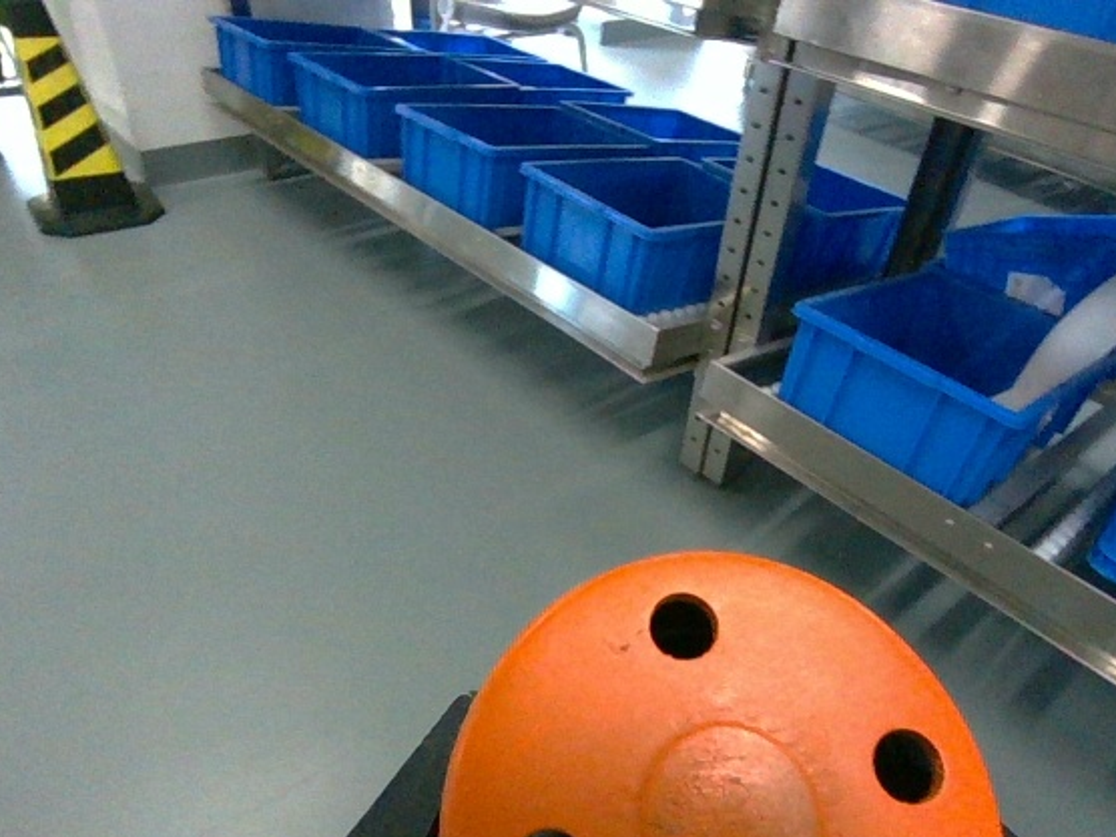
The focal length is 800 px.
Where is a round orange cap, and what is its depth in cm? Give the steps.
Location: (723, 793)
Endpoints: (452, 757), (980, 757)
Size in the image = 980 - 452 = 528 px
Real size: about 4.6 cm
Distance from the camera = focal length * real size / size in the image = 800 * 4.6 / 528 = 7.0 cm
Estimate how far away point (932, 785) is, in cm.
6.8
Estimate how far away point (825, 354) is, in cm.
117.9
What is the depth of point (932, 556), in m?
1.140
